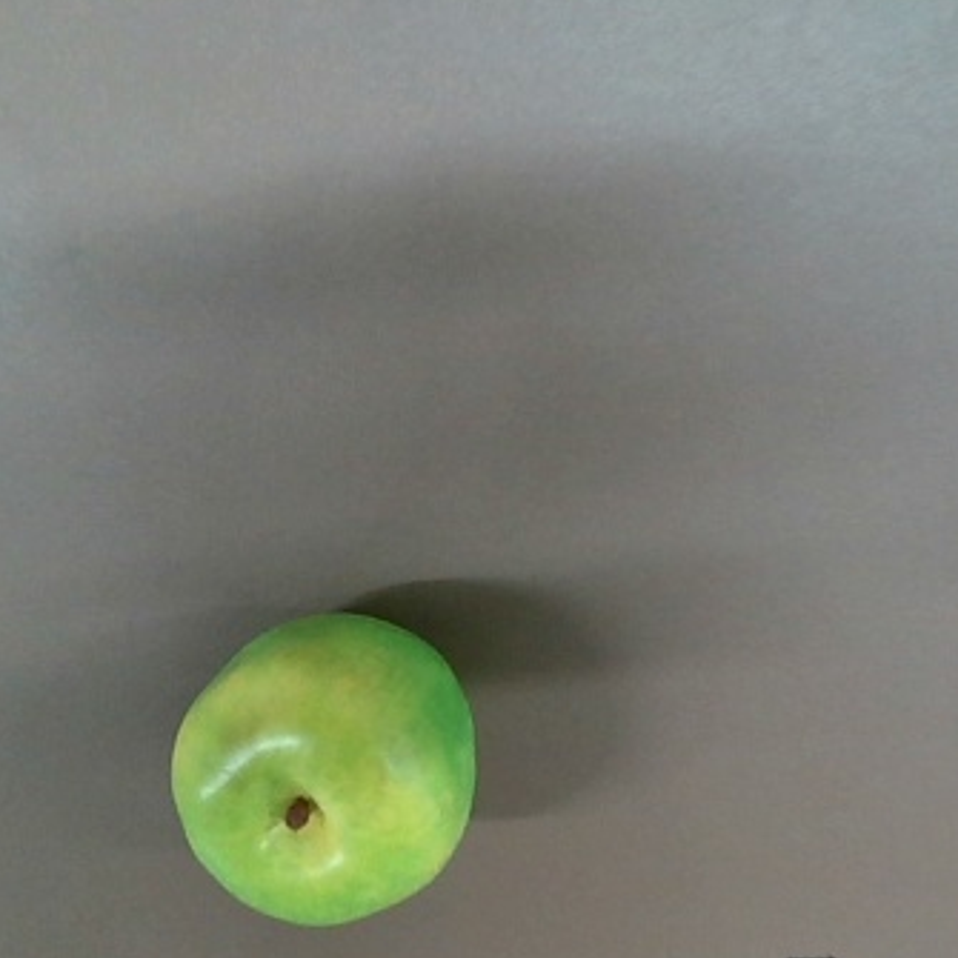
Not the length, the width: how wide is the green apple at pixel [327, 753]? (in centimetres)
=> ~8.1 cm
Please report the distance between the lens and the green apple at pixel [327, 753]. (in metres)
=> ~0.277 m
